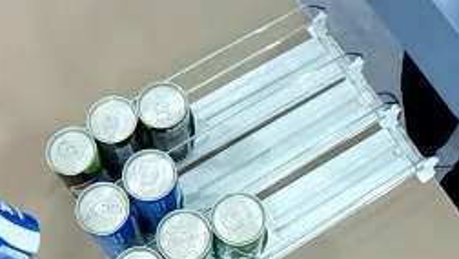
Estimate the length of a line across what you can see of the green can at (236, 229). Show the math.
Real size ≈ 4.8 cm
Edges: (214, 229), (266, 229)
Size in pixels = 266 − 214 = 52 px
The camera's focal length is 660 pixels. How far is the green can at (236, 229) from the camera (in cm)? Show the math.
Distance = focal length × real size ÷ size in pixels = 660 × 4.8 ÷ 52 = 60.9 cm
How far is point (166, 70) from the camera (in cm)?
80.6
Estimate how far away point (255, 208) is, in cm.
60.2
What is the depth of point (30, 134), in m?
0.783
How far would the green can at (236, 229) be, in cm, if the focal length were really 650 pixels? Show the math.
Distance = focal length × real size ÷ size in pixels = 650 × 4.8 ÷ 52 = 60.0 cm
